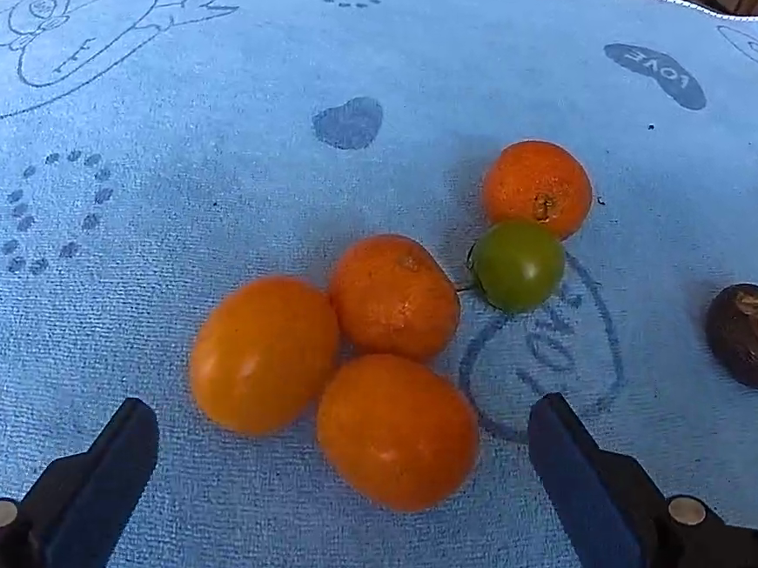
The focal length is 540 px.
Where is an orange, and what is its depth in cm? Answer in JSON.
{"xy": [399, 430], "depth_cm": 11.5}
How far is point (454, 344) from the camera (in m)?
0.17
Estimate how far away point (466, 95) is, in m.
0.25
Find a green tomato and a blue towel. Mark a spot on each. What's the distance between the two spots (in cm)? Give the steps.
Green tomato: pixel (514, 261), depth: about 15.8 cm
Blue towel: pixel (11, 250), depth: about 17.8 cm
Offset across the image: about 18.0 cm
Depth offset = 17.8 - 15.8 = 2.0 cm
Total distance = sqrt(offset across the image^2 + depth offset^2) = sqrt(18.0^2 + 2.0^2) = 18.1 cm
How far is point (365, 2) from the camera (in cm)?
32.5
